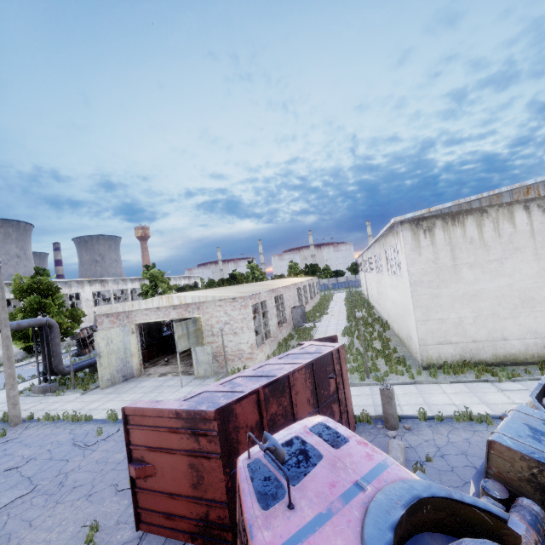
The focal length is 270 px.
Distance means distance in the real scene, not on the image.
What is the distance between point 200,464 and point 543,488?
5966 mm

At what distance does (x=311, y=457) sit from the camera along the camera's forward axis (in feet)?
16.7

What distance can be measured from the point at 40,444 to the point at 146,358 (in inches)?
474

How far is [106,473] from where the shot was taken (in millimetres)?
9375

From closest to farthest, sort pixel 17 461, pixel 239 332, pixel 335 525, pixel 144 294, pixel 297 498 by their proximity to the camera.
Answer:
pixel 335 525, pixel 297 498, pixel 17 461, pixel 239 332, pixel 144 294

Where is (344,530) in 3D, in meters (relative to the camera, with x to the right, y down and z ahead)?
(0.77, 2.77, 2.92)

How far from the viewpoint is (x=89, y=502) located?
806cm

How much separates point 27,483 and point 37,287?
56.9 ft

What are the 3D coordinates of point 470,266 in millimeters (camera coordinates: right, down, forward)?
(10013, -323, 13781)

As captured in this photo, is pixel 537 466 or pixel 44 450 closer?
pixel 537 466

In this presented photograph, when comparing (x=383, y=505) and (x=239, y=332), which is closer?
(x=383, y=505)

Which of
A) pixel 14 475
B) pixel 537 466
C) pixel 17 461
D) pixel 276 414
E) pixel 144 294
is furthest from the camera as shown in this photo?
pixel 144 294

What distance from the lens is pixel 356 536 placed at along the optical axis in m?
2.86

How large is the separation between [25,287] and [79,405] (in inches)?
425

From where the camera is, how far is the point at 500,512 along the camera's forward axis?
9.85 ft

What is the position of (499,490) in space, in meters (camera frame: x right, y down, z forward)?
(3.15, 3.03, 3.78)

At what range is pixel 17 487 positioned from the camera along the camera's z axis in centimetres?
925

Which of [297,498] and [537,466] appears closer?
[297,498]

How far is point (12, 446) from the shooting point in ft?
40.0

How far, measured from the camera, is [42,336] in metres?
20.1

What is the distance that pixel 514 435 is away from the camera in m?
4.02

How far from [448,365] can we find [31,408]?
24225 mm

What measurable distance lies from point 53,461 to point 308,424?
11.8 m
